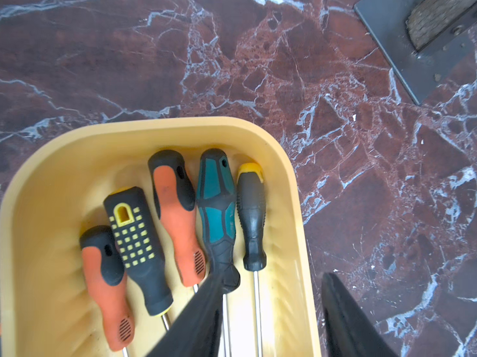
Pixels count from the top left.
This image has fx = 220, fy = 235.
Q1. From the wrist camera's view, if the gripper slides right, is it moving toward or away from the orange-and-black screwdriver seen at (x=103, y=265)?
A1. away from

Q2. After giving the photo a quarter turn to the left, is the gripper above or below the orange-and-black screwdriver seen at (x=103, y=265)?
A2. above

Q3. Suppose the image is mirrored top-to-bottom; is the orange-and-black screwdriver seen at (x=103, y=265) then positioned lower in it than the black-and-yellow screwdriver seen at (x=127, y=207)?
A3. no

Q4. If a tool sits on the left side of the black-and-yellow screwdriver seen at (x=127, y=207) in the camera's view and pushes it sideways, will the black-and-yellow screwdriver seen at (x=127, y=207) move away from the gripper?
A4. no

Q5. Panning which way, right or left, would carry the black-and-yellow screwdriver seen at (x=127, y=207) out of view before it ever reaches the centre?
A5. right

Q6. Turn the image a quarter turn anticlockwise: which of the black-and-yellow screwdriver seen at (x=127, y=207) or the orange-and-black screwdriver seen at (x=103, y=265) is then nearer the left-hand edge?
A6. the black-and-yellow screwdriver

